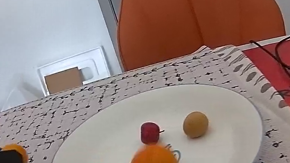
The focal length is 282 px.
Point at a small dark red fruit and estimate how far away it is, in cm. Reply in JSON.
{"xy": [149, 132], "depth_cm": 29.2}
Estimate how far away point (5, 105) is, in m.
1.68
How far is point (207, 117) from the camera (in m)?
0.29
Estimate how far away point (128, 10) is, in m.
0.71
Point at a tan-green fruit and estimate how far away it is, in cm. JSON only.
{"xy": [195, 124], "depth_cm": 27.8}
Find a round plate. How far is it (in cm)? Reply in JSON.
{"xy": [225, 96], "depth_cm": 28.7}
